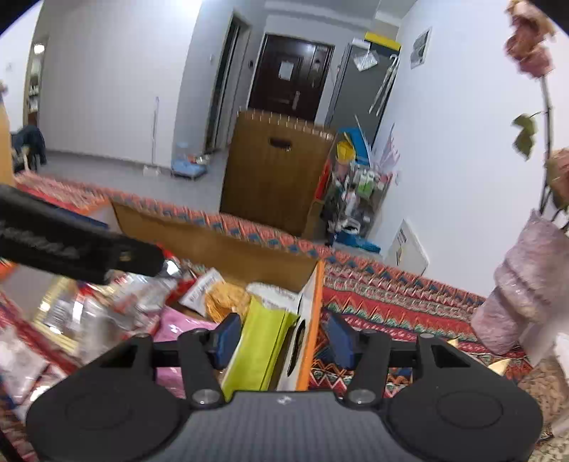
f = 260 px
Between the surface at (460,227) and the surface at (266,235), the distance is 69.3 centimetres.
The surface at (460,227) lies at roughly 76.2 centimetres from the camera.
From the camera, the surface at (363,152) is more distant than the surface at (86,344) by 196.8 centimetres.
